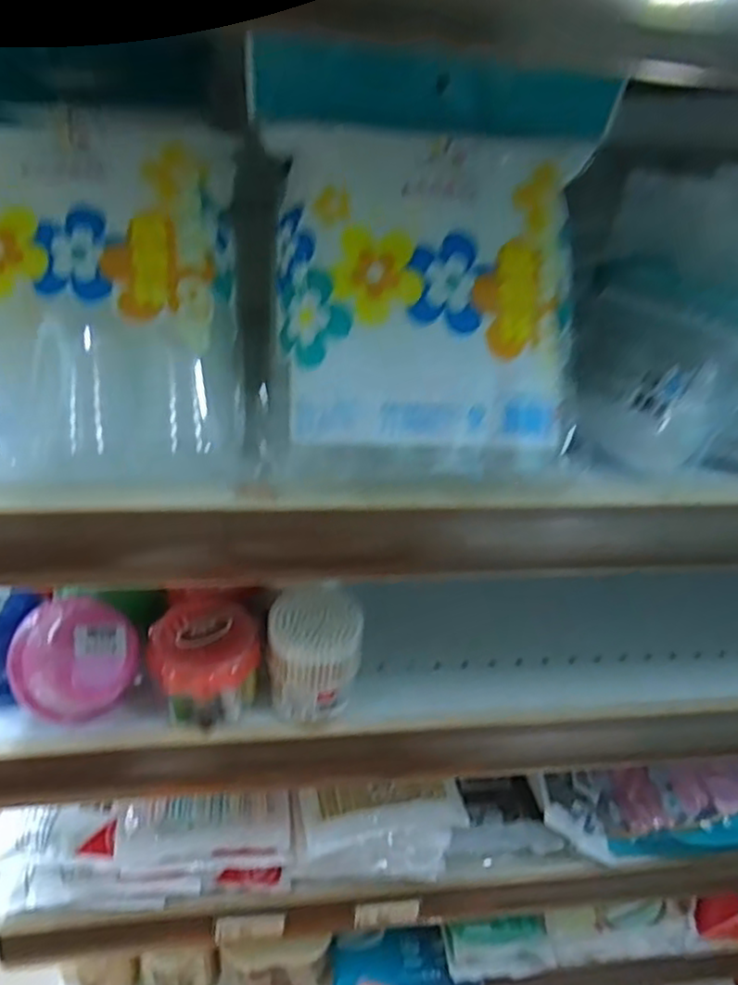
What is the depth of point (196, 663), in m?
0.450
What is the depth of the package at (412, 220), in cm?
35.8
